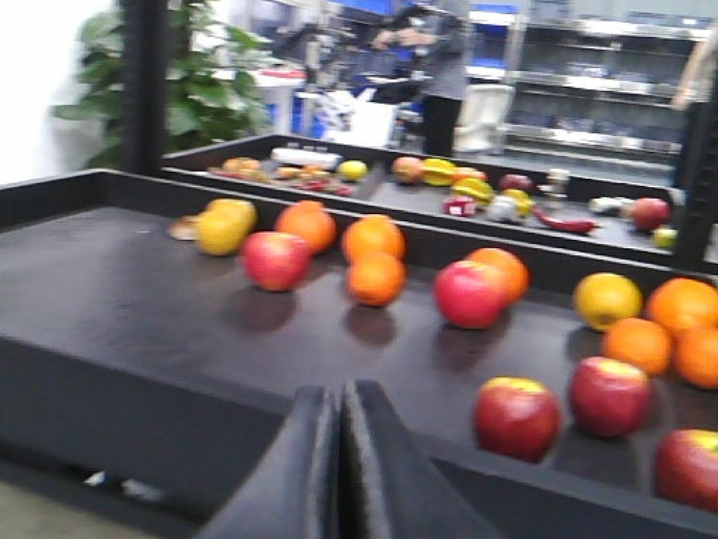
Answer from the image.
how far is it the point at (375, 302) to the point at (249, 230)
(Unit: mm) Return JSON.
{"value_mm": 407}
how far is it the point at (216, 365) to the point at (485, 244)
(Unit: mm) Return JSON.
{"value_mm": 576}
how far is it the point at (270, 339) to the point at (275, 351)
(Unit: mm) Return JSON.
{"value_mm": 34}
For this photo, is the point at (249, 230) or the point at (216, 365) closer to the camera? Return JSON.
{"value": "point at (216, 365)"}
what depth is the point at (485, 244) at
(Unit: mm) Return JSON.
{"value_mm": 1191}
